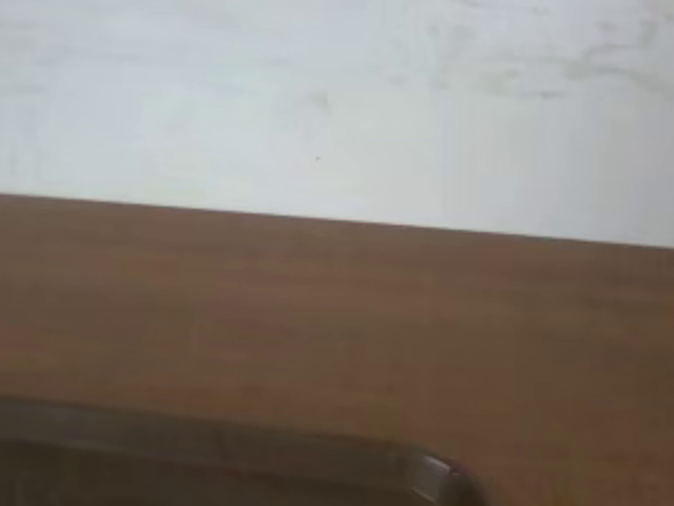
For this image, determine the depth of point x=57, y=176. Answer in a sentence.

The camera is separated from point x=57, y=176 by 25.5 inches.

Between point x=211, y=144 and point x=230, y=212, what's the distance? Answer in a sentence.

The estimated distance from point x=230, y=212 to point x=211, y=144 is 2.4 inches.

Who's closer to the camera, point x=569, y=113 or point x=509, y=481? Answer in a sentence.

Between point x=569, y=113 and point x=509, y=481, the lens is nearest to point x=509, y=481.

